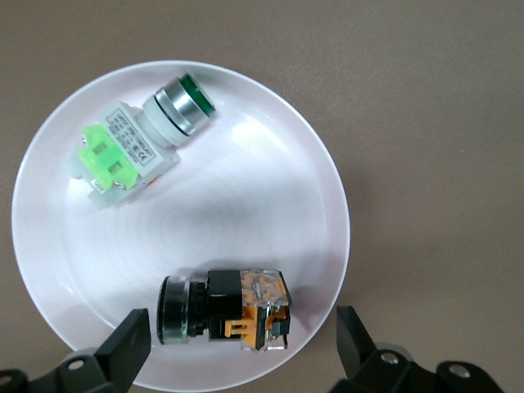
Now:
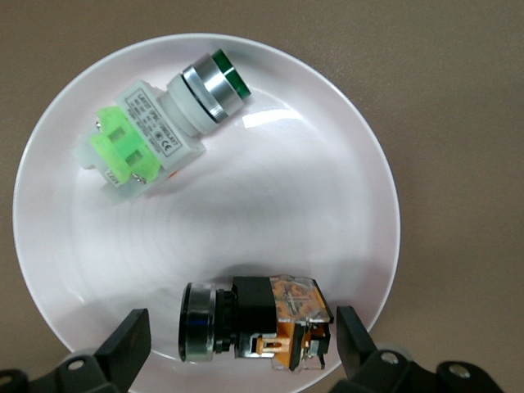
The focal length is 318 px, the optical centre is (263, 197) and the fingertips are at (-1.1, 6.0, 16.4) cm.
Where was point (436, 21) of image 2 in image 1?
[375, 43]
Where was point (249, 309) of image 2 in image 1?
[218, 296]
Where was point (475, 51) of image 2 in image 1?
[410, 67]
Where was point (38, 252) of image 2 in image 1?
[35, 256]
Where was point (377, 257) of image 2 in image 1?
[334, 249]
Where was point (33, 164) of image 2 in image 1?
[29, 177]
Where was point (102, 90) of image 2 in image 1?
[88, 110]
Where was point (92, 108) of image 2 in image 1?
[79, 126]
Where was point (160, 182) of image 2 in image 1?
[141, 188]
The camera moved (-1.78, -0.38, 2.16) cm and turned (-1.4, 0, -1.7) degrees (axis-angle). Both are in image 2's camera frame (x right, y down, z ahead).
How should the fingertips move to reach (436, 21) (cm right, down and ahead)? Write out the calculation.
In image 1: (375, 43)
Lens distortion: small
Corrected for the turn = (375, 43) rotated by (1.4, 0, 1.7) degrees = (381, 37)
Shift in x = 381 - 436 = -55 px
Pixels from centre = 381 - 263 = 118 px
Depth = (focal length * move right - pixels from centre * move ahead) / shift = (318 * (-1.78) - 118 * 2.16) / (-55) = (-566.04 - 254.88) / (-55) = -820.92 / (-55) = 14.9 cm
Right of the camera ≈ 8.2 cm
Down from the camera ≈ -8.4 cm
Offset = (right, down, depth) - fingertips = (8.2, -8.4, 14.9) - (-1.1, 6.0, 16.4) = (9.3, -14.4, -1.5) cm
Between the fingers? no
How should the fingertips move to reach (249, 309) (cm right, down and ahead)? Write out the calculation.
In image 1: (218, 296)
Lens distortion: small
Corrected for the turn = (218, 296) rotated by (1.4, 0, 1.7) degrees = (216, 286)
Shift in x = 216 - 249 = -33 px
Pixels from centre = 216 - 263 = -47 px
Depth = (focal length * move right - pixels from centre * move ahead) / shift = (318 * (-1.78) - (-47) * 2.16) / (-33) = (-566.04 - (-101.52)) / (-33) = -464.52 / (-33) = 14.1 cm
Right of the camera = (x - centre x) * depth / focal length = (249 - 263) * 14.1 / 318 = -0.6 cm
Down from the camera = (y - centre y) * depth / focal length = (309 - 197) * 14.1 / 318 = 5.0 cm
Offset = (right, down, depth) - fingertips = (-0.6, 5.0, 14.1) - (-1.1, 6.0, 16.4) = (0.5, -1.0, -2.3) cm
Between the fingers? maybe
